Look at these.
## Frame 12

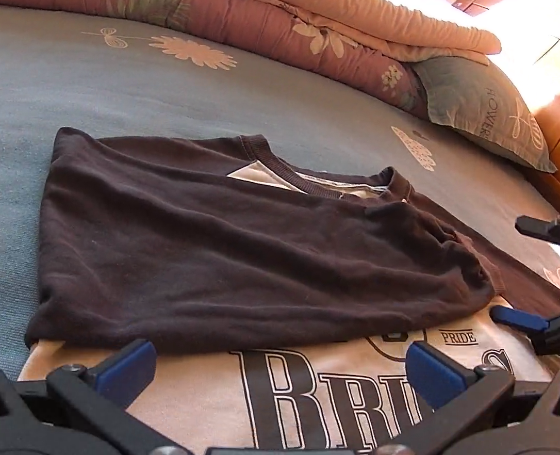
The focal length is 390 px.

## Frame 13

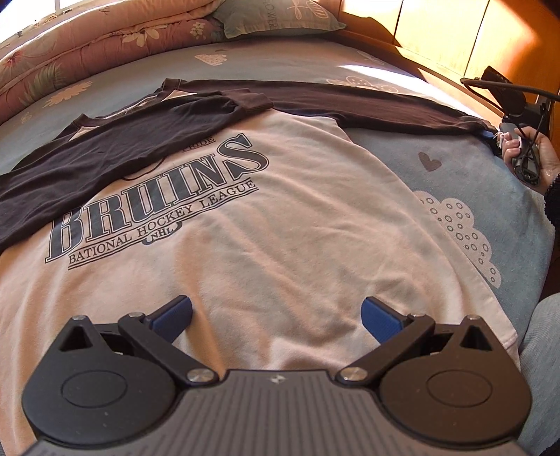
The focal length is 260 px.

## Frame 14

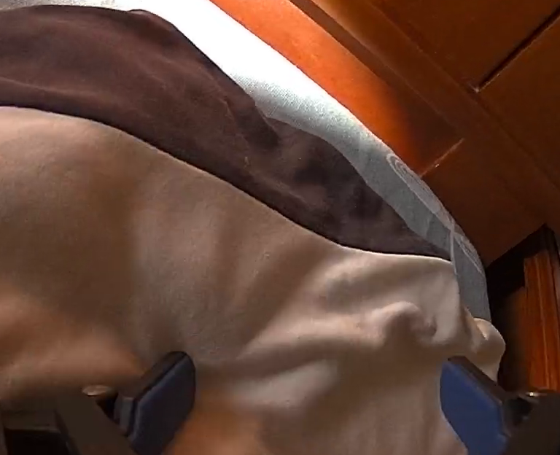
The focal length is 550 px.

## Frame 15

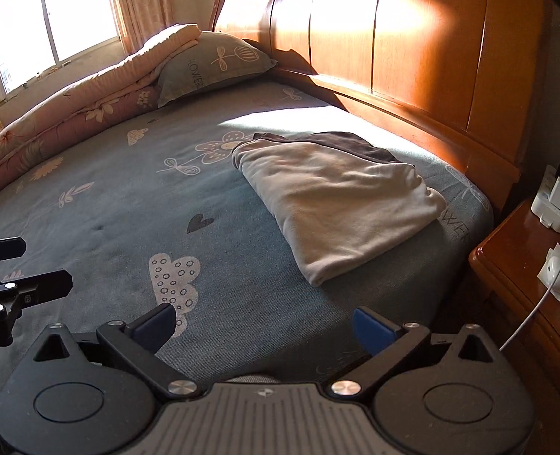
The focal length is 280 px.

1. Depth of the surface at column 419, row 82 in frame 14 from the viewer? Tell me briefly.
Close to 35.2 cm.
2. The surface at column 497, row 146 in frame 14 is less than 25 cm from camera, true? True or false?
false
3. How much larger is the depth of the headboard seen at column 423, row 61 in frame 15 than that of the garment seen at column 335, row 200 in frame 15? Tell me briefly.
Roughly 7.6 cm farther from the camera.
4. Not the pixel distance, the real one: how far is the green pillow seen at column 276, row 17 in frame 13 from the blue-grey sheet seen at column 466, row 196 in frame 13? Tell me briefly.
Straight line: 76.8 cm.
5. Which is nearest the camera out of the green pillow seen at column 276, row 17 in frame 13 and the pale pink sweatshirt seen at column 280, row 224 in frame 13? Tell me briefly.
Looks like the pale pink sweatshirt.
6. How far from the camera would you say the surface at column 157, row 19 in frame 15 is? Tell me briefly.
170.2 cm, roughly.
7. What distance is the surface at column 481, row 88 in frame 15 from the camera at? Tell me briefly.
Estimated at 33.7 cm.
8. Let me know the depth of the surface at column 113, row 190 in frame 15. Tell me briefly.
Around 48.9 cm.
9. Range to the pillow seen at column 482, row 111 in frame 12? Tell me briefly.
The pillow seen at column 482, row 111 in frame 12 sits about 74.7 cm away.
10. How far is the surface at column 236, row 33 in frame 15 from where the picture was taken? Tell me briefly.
Somewhere near 106.9 cm.
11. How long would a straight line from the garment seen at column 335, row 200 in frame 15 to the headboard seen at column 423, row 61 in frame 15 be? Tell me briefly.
Just about 37.0 cm.
